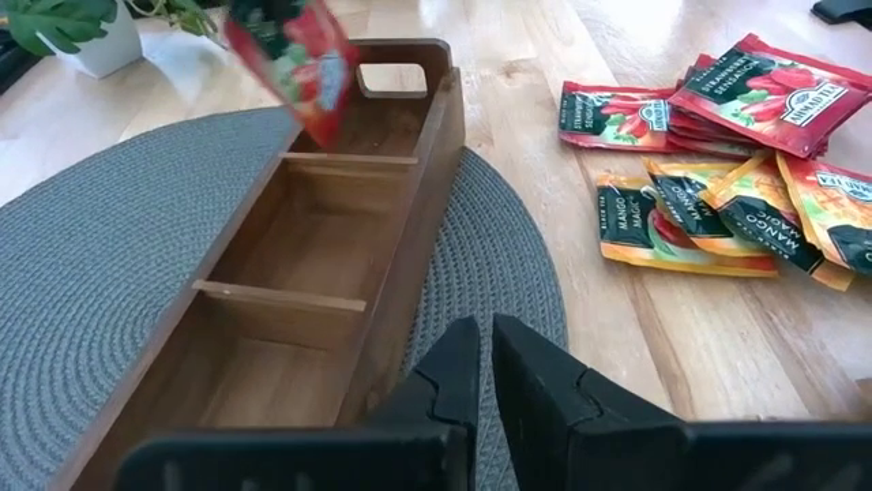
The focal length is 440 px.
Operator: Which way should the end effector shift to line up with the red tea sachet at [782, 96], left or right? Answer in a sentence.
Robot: The red tea sachet at [782, 96] is positioned to the gripper's right.
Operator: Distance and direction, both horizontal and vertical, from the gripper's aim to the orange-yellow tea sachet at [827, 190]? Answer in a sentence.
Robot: Lining up the fingers on the orange-yellow tea sachet at [827, 190] means moving them 16.7 cm to the right and 1.3 cm up.
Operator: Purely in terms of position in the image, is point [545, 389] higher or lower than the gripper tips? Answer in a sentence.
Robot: In the image, point [545, 389] appears lower than the gripper tips.
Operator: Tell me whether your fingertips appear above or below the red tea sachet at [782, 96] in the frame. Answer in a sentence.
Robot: In the frame, the fingertips are below the red tea sachet at [782, 96].
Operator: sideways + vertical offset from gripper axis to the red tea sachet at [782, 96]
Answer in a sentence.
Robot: To center the red tea sachet at [782, 96] on the tool axis, the gripper moves 16.8 cm to the right and 5.4 cm up.
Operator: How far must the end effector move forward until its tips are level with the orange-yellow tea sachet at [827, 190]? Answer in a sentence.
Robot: The along-axis distance from the fingertips to the orange-yellow tea sachet at [827, 190] works out to 10.2 cm.
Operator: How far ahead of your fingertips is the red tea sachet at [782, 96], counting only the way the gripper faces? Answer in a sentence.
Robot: In the gripper's forward direction, the gap from the tips to the red tea sachet at [782, 96] measures 14.6 cm.
